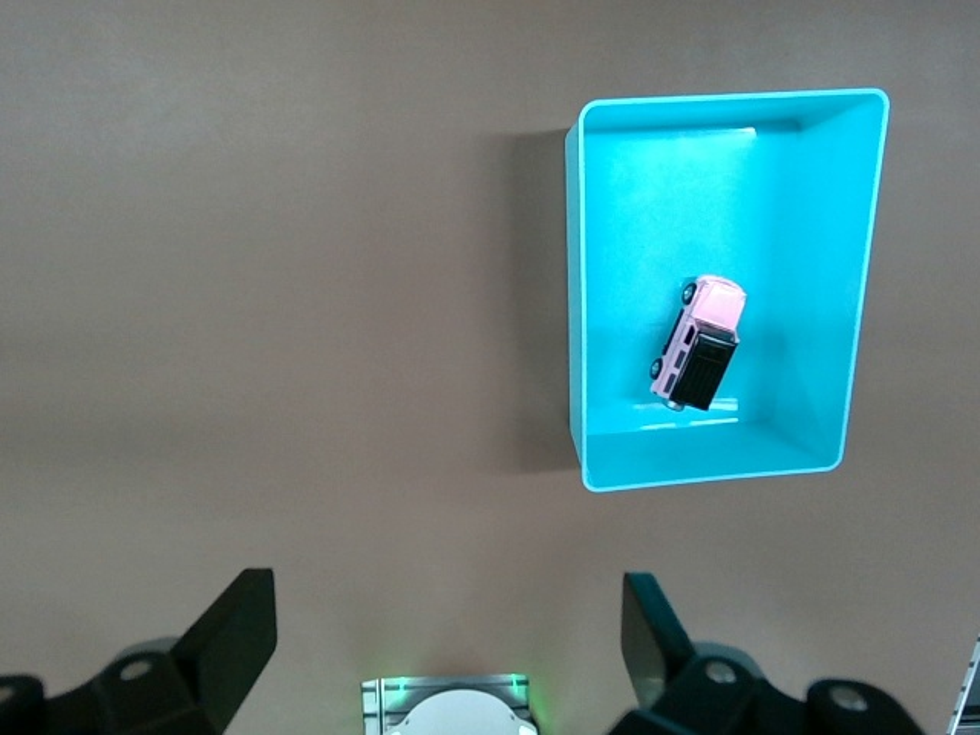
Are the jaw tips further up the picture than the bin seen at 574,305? No.
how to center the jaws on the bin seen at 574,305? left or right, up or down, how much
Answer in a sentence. To point right at the bin seen at 574,305, I need to shift 8.6 cm to the right and 7.4 cm up.
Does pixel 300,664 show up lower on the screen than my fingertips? Yes.
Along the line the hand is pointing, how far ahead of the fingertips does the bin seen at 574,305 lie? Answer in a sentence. Projected onto the approach axis, the distance from the fingertips to the bin seen at 574,305 comes to 37.3 cm.
